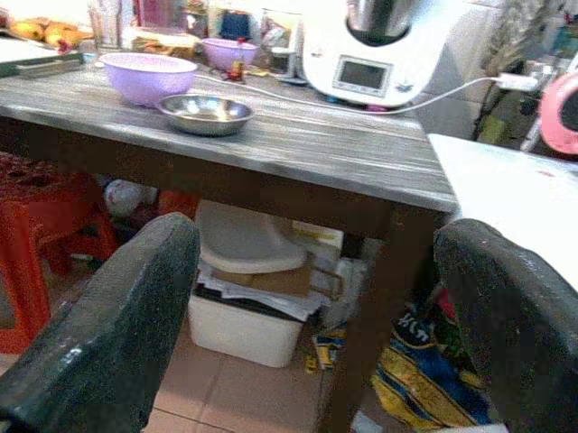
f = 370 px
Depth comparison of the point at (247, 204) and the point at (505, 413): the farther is the point at (247, 204).
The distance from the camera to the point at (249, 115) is 527mm.
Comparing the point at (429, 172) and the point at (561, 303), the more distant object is the point at (429, 172).
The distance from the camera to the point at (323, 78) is 786mm.
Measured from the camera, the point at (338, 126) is 648mm away.
